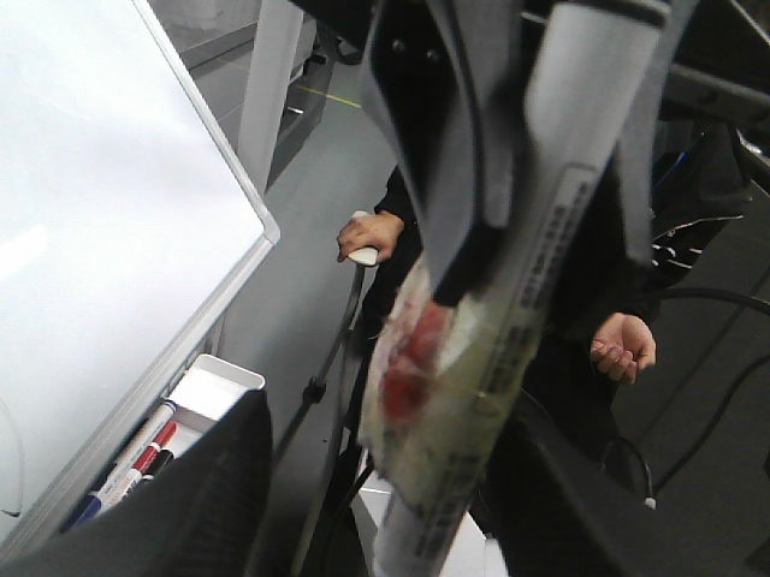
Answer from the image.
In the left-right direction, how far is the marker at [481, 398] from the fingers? Estimate: 1.5 centimeters right.
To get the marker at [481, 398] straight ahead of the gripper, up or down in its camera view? I'd say up.
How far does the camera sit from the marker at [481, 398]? Estimated at 8.9 centimeters.
